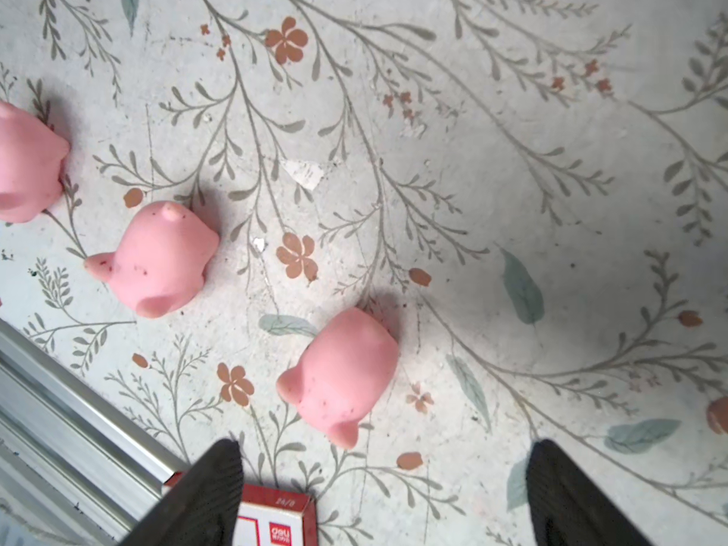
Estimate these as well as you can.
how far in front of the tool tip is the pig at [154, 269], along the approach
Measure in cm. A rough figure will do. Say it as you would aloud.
Six centimetres.

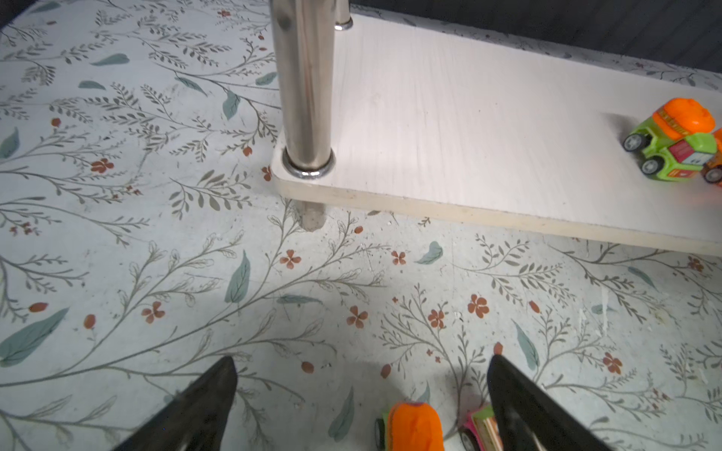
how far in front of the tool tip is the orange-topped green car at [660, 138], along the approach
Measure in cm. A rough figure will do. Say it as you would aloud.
Thirteen centimetres.

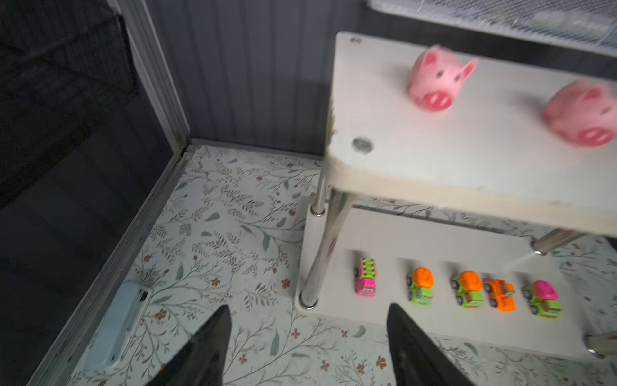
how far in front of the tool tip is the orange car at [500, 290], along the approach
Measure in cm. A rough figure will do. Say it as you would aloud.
Nineteen centimetres.

